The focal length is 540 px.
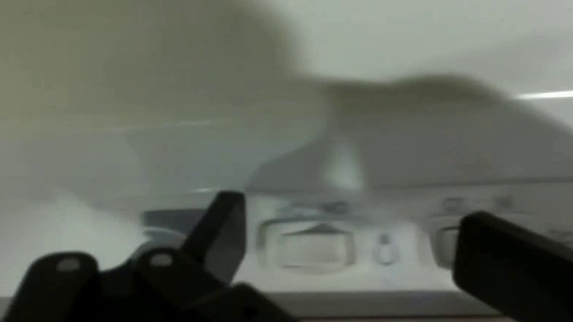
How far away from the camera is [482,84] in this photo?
15.1cm

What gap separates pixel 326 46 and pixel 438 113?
44 millimetres

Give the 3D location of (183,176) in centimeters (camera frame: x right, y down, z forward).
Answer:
(-3.1, 0.5, 16.1)

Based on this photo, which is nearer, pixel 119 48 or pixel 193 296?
pixel 193 296

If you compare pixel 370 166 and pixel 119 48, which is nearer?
pixel 119 48

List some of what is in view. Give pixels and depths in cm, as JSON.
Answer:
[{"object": "rocker switch", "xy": [317, 249], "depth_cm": 15.9}]

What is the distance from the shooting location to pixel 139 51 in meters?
0.131

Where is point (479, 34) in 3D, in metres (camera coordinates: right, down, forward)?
(0.045, -0.030, 0.131)

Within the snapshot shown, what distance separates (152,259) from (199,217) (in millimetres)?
47

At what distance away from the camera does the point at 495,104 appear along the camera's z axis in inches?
6.19

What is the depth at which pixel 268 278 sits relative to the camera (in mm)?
160

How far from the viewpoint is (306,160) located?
160mm

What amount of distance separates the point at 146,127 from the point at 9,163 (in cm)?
4.5

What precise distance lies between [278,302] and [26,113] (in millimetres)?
93

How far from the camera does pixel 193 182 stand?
161 millimetres

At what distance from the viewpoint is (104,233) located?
16.2 cm

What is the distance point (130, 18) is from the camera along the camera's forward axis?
0.120 metres

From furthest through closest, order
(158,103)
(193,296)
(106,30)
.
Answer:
(158,103), (106,30), (193,296)
